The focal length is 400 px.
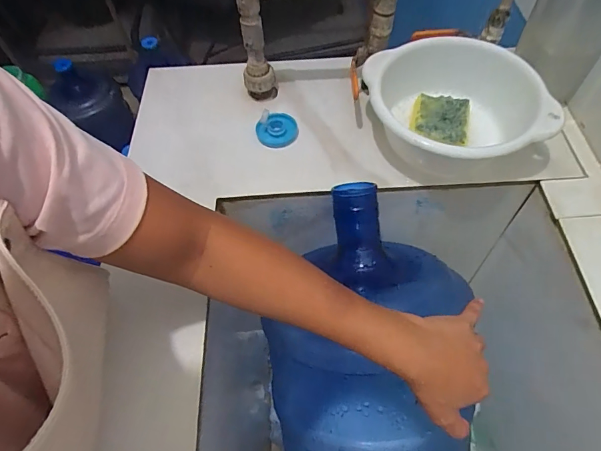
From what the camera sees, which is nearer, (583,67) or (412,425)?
(412,425)

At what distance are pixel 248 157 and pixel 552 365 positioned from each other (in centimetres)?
50.6

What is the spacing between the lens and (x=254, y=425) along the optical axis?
2.346 feet

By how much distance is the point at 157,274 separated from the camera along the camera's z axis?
33.1 centimetres

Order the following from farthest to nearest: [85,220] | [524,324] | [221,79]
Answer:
1. [221,79]
2. [524,324]
3. [85,220]

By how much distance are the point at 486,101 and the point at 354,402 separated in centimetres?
43.1

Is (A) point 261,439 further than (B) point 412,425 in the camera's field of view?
Yes

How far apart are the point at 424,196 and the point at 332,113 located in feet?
0.598

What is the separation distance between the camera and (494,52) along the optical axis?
508 millimetres

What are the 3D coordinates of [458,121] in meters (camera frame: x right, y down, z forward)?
(0.210, -0.139, 0.527)

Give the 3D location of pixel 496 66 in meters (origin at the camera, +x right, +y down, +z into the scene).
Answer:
(0.252, -0.205, 0.511)

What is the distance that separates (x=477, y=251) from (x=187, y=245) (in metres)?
0.471

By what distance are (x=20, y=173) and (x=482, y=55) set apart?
1.736ft

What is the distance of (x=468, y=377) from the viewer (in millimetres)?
357

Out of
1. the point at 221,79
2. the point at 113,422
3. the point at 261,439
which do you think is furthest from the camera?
the point at 261,439

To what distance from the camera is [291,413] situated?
46.1 centimetres

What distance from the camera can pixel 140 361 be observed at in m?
0.399

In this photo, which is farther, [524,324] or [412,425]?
[524,324]

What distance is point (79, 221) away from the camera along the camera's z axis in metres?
0.249

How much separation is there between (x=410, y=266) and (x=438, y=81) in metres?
0.270

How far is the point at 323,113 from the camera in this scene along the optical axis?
585 millimetres

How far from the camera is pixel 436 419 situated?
0.363 metres

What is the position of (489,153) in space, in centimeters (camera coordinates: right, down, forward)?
(20.7, -7.9, 43.6)
